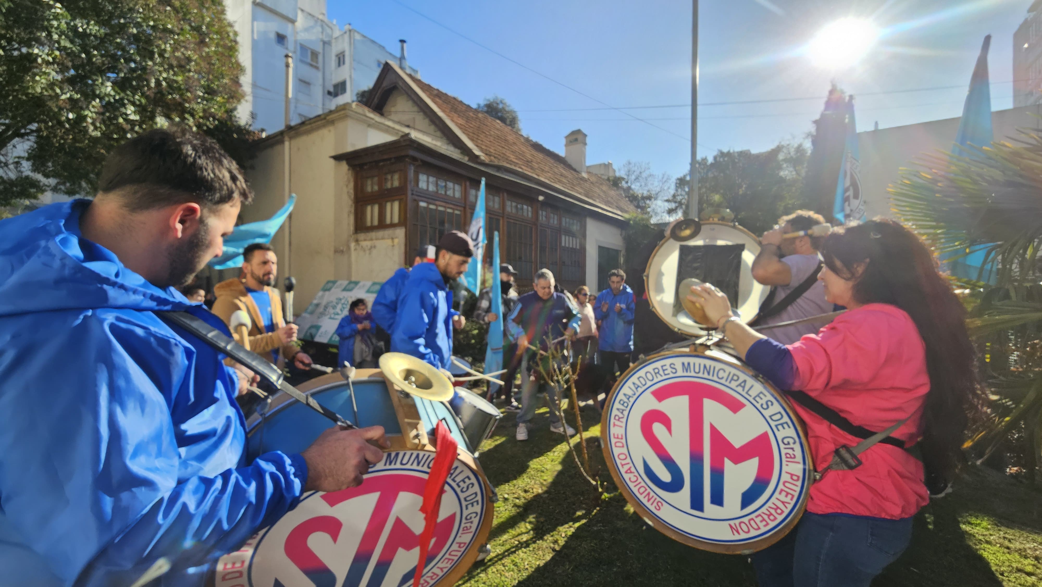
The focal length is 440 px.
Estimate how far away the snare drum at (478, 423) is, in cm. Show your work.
Edges: (449, 401), (492, 431)
Actual span: about 25.4 cm
Apparent span = sqrt((492 - 449)^2 + (431 - 401)^2) = 52 px
Depth = focal length * actual span / apparent span = 440 * 25.4 / 52 = 214.9 cm
